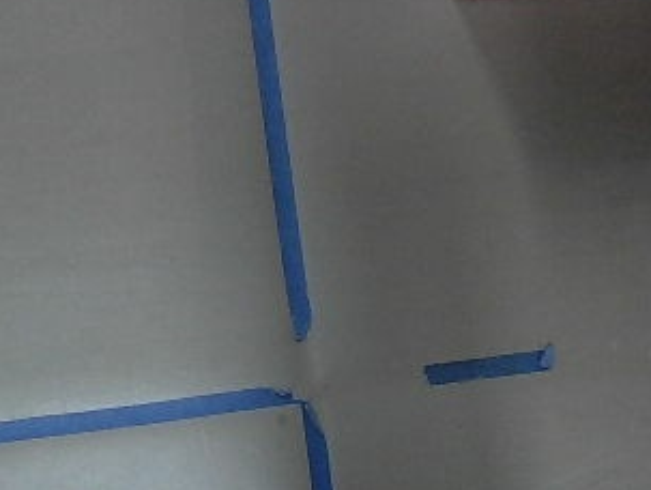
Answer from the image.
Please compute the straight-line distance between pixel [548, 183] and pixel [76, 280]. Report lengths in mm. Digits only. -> 231
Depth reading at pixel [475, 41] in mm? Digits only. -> 490
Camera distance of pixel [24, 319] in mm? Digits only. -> 470
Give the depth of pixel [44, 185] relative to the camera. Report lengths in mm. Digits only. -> 474
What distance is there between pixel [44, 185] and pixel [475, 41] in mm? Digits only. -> 216
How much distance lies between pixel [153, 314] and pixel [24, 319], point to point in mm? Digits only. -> 62
